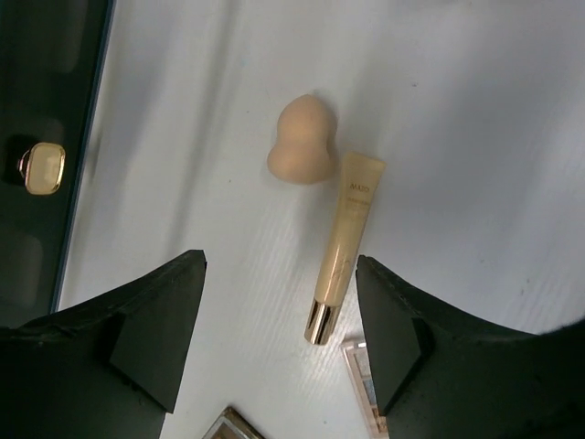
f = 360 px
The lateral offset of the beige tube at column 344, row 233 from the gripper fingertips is 3.8 cm right.
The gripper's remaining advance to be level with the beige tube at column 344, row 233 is 5.8 cm.
